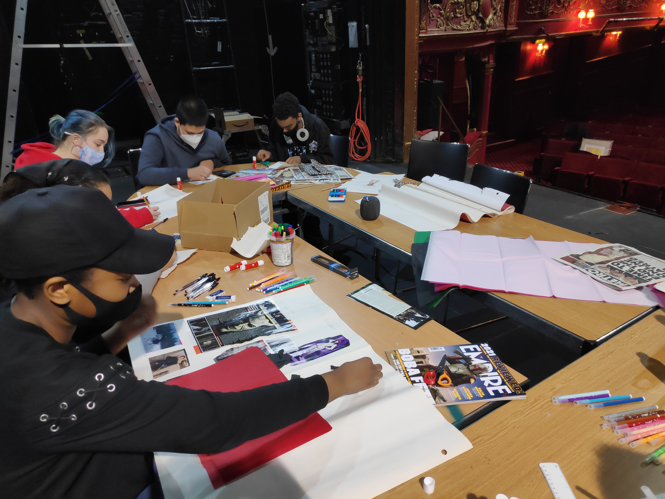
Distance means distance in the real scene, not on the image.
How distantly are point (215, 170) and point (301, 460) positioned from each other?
240 centimetres

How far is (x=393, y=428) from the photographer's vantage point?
818 mm

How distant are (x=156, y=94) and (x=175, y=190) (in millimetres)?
1932

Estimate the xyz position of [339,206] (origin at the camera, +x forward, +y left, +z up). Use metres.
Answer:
(2.06, -0.04, 0.23)

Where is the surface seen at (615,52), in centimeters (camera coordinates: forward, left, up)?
(905, -656, 456)

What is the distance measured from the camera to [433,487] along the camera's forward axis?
27.5 inches

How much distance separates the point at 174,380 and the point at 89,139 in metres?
1.78

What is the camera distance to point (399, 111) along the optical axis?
17.4 ft

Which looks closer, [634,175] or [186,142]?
[186,142]

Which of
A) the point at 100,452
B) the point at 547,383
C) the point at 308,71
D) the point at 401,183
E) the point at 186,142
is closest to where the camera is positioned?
the point at 100,452

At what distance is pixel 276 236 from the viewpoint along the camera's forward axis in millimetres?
1467

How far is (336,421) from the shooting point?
0.84 meters

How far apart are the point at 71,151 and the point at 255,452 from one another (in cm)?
207

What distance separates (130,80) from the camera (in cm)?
521

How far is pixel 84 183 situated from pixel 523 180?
79.0 inches

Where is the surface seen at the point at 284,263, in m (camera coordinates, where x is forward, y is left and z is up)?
(1.49, 0.18, -0.05)

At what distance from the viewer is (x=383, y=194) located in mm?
2146

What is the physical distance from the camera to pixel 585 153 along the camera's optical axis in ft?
16.0

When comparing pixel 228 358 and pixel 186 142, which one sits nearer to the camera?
pixel 228 358

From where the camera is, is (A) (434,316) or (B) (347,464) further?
(A) (434,316)

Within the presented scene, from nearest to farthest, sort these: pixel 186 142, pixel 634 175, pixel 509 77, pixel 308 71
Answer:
pixel 186 142, pixel 634 175, pixel 308 71, pixel 509 77

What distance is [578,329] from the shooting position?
1.08m

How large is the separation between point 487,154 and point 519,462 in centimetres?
797
